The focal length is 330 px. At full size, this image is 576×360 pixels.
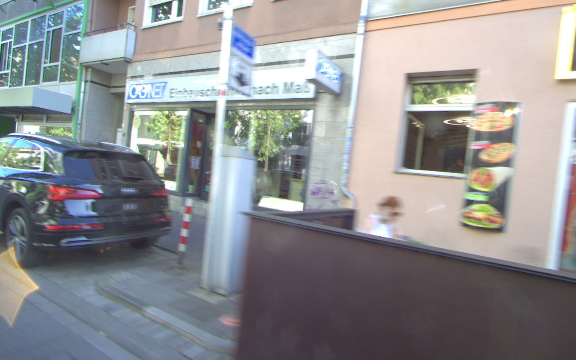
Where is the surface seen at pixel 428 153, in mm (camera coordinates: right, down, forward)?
(4676, -844, 10882)

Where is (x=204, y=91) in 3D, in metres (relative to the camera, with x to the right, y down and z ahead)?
(-2.13, -2.18, 8.58)

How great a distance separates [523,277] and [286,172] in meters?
7.72

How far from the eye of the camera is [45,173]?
13.9ft

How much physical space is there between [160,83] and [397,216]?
848cm

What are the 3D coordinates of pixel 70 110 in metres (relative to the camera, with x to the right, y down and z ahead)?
(-7.69, -2.37, 12.10)

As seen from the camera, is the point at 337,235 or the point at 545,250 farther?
the point at 545,250

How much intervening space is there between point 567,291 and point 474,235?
4.51ft

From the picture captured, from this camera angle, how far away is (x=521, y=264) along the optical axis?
4901 mm

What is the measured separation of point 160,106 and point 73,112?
476 centimetres

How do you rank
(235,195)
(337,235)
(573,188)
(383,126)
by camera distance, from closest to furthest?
(337,235) → (235,195) → (573,188) → (383,126)

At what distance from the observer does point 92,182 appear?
419cm

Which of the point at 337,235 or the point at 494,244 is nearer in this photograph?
the point at 337,235

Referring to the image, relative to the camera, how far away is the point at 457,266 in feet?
17.6

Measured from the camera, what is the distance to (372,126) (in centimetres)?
628

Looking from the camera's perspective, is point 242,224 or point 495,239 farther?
point 495,239

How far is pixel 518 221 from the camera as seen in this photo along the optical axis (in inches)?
196

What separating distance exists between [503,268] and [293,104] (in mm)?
4899

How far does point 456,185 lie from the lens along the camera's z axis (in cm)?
545

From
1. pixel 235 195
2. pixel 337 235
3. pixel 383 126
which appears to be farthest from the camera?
pixel 383 126

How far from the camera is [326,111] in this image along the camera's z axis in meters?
6.82

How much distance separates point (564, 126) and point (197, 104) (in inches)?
305

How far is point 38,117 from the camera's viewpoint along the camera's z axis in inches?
564
